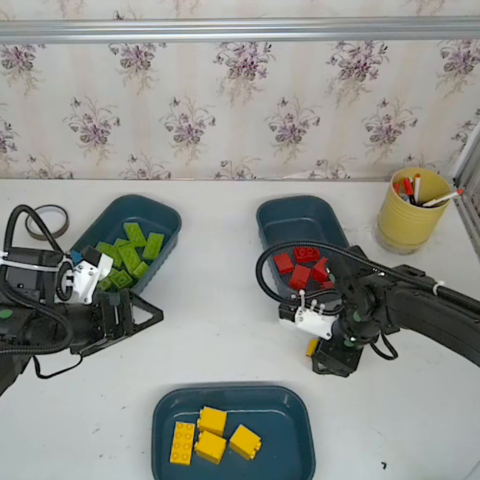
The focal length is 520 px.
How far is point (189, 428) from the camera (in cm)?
85.2
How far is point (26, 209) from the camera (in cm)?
72.0
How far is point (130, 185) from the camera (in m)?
1.256
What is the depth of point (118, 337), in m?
0.699
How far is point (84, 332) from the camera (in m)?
0.700
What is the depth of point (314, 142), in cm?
122.0
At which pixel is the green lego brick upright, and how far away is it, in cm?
(151, 248), 109.5 cm
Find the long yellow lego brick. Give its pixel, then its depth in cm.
(183, 435), 84.7 cm
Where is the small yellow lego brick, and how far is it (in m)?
(210, 446), 0.822 m
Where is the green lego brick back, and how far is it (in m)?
(133, 230), 1.122 m
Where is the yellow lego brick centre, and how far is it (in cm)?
(212, 418), 85.1 cm
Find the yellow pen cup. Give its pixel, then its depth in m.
(403, 224), 1.025 m
